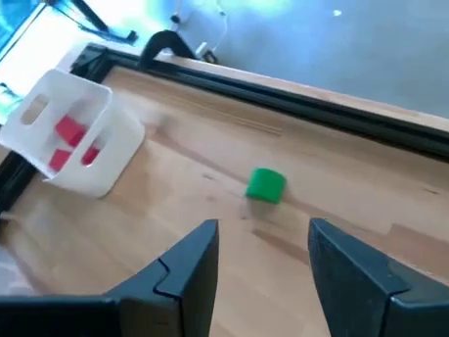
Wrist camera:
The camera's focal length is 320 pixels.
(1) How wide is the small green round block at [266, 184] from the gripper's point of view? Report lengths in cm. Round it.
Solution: 4 cm
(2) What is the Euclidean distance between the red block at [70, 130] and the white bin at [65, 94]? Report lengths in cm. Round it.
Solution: 7 cm
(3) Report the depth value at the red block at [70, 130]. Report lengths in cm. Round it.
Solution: 50 cm
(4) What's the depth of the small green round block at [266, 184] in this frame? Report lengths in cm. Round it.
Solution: 33 cm
